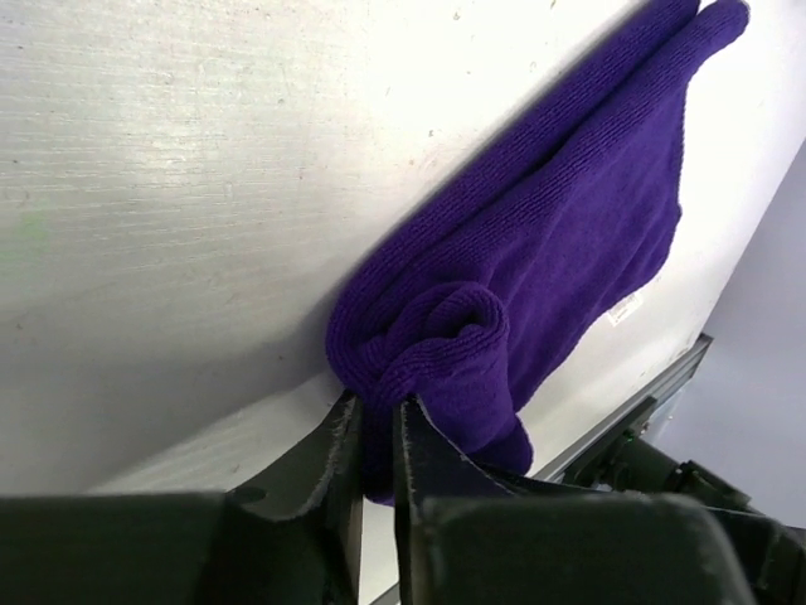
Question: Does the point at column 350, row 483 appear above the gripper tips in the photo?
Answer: No

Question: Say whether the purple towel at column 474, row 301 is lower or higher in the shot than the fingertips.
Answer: Higher

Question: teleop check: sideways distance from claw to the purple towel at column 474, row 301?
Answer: Right by 2.7 cm

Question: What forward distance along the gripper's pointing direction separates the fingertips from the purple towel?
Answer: 2.0 cm

